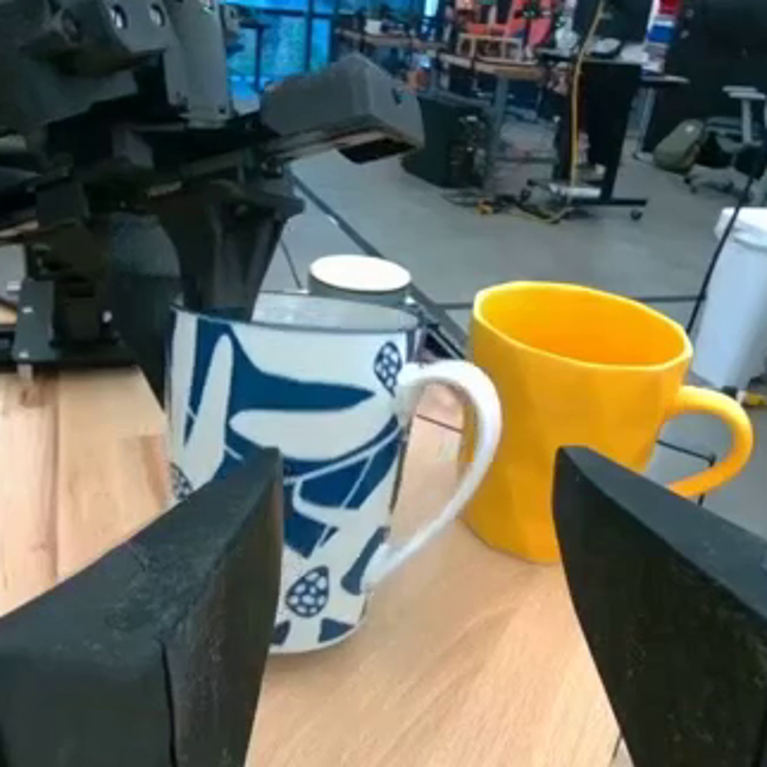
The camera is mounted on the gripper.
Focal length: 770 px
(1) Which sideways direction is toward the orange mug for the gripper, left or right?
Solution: right
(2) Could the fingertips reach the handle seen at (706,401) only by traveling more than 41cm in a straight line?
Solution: no
